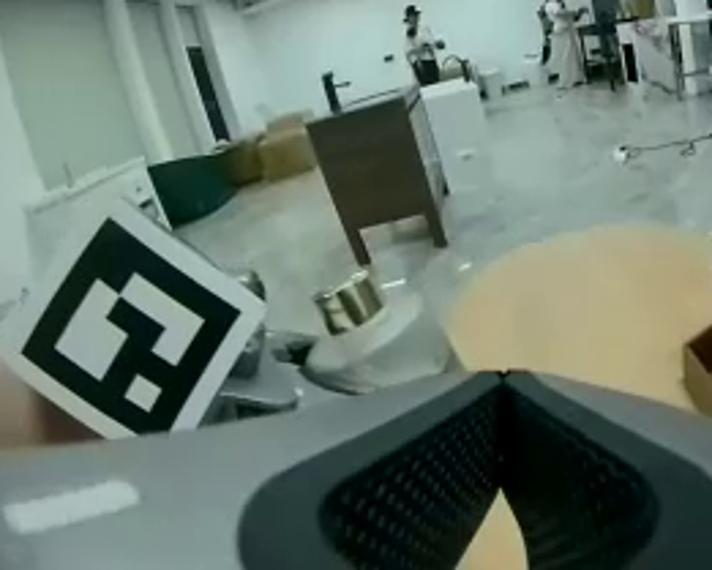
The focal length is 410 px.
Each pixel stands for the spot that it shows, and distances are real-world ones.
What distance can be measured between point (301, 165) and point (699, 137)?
13.186 feet

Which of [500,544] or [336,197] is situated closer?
[500,544]

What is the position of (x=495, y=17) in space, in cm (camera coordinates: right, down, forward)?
(152.7, -322.0, 408.2)

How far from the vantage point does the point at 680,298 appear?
493mm

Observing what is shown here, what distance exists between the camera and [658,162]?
5.956 ft

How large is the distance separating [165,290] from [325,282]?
6.501 ft

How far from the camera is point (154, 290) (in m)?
0.14

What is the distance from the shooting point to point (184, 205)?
420.4cm

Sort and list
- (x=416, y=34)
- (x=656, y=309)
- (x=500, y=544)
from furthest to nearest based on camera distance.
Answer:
(x=416, y=34)
(x=656, y=309)
(x=500, y=544)

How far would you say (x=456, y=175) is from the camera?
2843 mm

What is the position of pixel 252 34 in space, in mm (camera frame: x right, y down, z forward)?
(-1608, -3252, 5119)

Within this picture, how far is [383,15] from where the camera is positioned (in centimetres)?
445.1

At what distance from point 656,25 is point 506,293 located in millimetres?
3702

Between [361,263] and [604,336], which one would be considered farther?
[361,263]

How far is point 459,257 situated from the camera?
1817 millimetres

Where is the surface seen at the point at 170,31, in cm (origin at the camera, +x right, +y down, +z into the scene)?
(-254.3, -295.1, 467.6)

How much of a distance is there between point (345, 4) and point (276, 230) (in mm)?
3363

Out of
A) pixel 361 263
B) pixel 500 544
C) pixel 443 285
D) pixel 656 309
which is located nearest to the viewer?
pixel 500 544

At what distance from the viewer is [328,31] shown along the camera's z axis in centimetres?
473.6

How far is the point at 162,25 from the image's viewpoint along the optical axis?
4663mm

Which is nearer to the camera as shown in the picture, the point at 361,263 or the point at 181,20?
the point at 361,263

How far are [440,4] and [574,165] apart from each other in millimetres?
3335

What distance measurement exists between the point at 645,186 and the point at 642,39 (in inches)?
92.57
